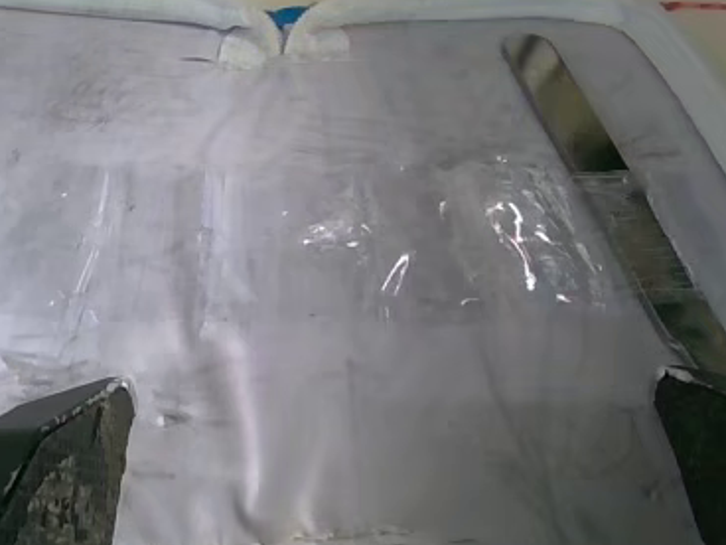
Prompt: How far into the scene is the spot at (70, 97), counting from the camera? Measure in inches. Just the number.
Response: 6.3

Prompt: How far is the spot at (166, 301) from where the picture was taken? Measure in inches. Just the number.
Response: 4.8

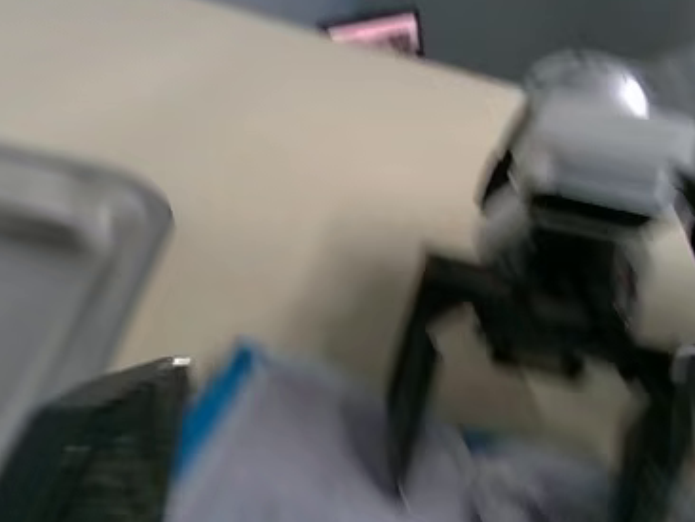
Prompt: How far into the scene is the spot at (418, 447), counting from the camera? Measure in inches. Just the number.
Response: 10.0

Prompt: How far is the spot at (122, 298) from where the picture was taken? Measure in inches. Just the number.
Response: 11.9

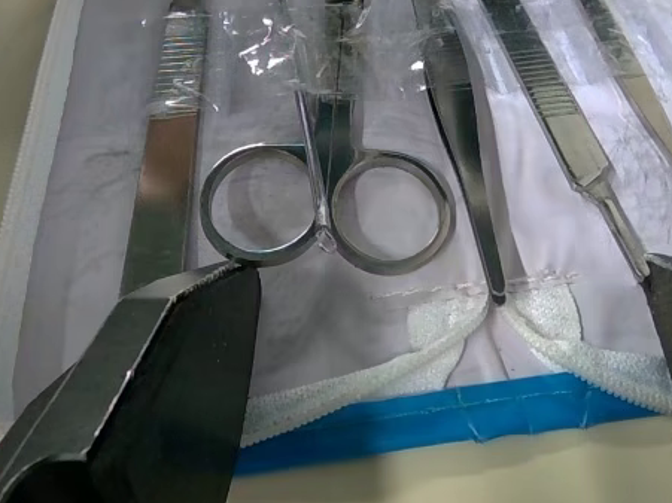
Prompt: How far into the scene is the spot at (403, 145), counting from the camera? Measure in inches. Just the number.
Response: 4.9

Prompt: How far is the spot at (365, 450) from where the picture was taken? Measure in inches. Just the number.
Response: 3.6

